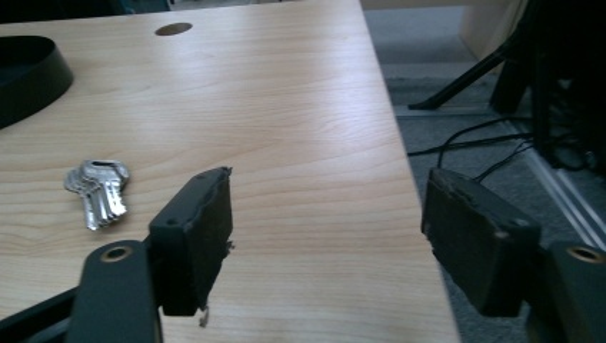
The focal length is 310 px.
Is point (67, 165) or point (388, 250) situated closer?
point (388, 250)

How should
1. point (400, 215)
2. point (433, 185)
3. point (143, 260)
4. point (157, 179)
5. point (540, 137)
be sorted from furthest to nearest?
1. point (540, 137)
2. point (157, 179)
3. point (400, 215)
4. point (433, 185)
5. point (143, 260)

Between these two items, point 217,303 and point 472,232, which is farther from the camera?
point 217,303

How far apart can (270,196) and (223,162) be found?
4.7 cm

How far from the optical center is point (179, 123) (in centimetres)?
24.1

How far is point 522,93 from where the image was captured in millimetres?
1173

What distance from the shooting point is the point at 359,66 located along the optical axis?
0.958 feet

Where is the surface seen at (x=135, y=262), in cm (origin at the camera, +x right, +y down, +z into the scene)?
(-3.3, 1.8, 6.1)

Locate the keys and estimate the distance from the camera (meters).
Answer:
[99,190], 0.178 meters

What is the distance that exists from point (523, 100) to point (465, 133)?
0.338 meters

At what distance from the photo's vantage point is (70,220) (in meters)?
0.176

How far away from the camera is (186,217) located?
0.226 feet

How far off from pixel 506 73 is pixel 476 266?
1.358 metres

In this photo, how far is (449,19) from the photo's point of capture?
6.574ft

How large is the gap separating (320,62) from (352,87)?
0.060 meters

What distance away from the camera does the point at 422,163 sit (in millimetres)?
1096

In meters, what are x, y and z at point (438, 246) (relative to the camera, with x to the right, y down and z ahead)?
(0.039, 0.022, 0.089)

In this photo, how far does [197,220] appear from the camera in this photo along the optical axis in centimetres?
7.0
